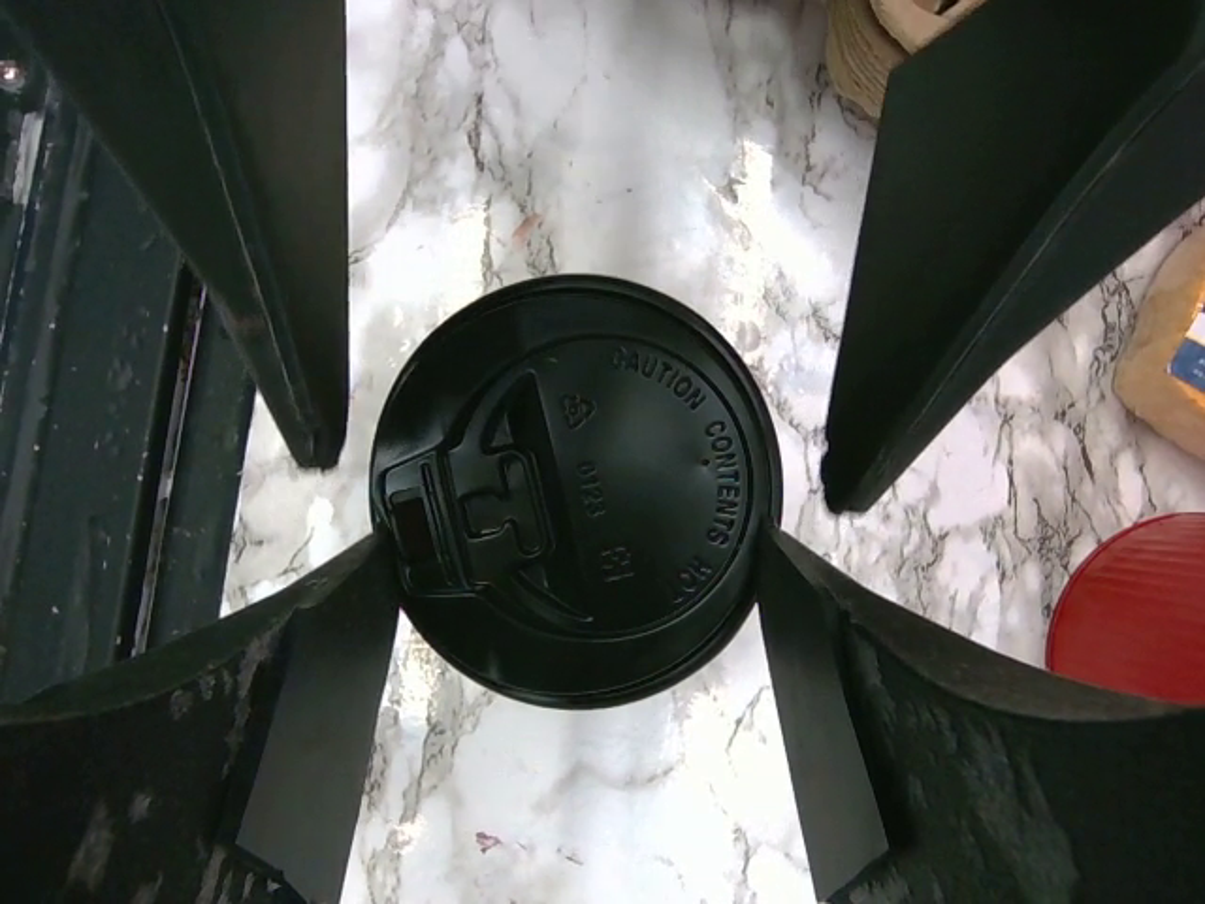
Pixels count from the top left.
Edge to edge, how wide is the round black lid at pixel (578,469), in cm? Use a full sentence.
The physical width of the round black lid at pixel (578,469) comes out to 7.5 cm.

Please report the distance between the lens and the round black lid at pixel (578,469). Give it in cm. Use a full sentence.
From where the picture was taken, the round black lid at pixel (578,469) is about 14.1 cm away.

